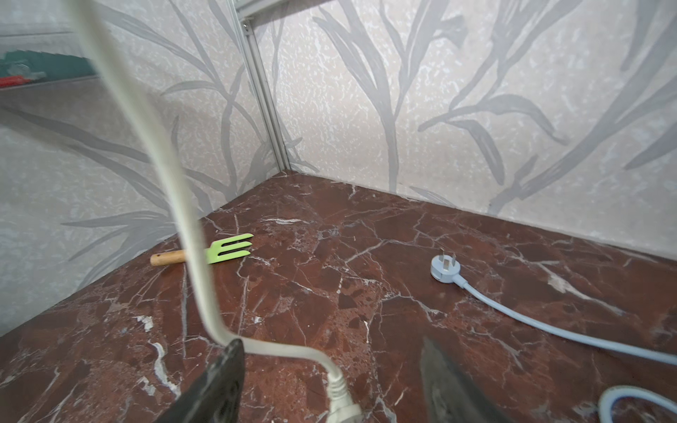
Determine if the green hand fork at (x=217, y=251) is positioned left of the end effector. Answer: Yes
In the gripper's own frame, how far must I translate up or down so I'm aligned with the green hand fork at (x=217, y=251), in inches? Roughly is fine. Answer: The gripper's vertical error to the green hand fork at (x=217, y=251), expressed in its own frame, is 7 in down.
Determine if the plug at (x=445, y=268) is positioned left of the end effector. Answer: No
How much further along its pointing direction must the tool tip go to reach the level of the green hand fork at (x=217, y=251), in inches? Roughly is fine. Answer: The forward distance from the fingertips along the gripper's axis to the green hand fork at (x=217, y=251) is 13 in.
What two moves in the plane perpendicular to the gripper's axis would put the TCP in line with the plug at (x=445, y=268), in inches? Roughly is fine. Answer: The alignment correction needed for the plug at (x=445, y=268) in the gripper frame is 6 in right and 5 in down.
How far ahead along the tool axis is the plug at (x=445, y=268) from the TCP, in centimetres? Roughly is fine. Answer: For the fingertips to be even with the plug at (x=445, y=268), the arm must advance 20 cm.
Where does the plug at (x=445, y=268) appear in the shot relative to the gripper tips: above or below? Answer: In the shot, the plug at (x=445, y=268) is above the gripper tips.
